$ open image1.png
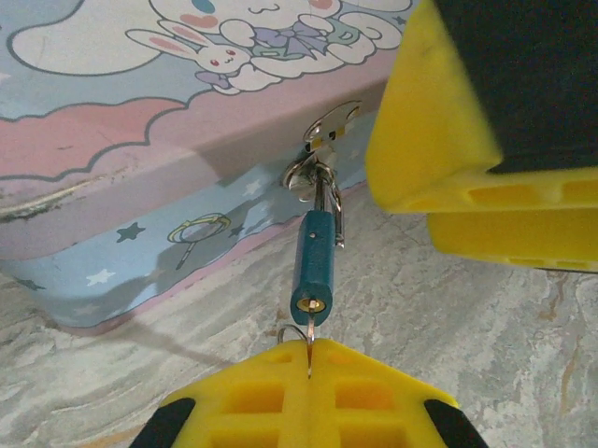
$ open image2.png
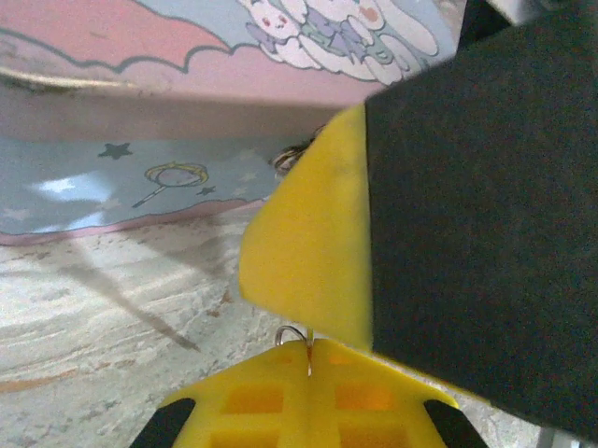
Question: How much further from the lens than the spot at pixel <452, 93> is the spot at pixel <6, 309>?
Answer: 5 cm

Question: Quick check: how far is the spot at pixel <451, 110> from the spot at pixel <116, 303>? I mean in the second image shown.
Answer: 11 cm

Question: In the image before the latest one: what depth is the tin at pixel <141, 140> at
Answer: 8 cm

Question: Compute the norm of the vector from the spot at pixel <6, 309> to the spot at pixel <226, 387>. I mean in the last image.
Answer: 7 cm

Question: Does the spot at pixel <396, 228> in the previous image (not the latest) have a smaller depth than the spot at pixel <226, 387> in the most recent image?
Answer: no

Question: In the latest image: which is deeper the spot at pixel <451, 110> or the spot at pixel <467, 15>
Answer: the spot at pixel <467, 15>

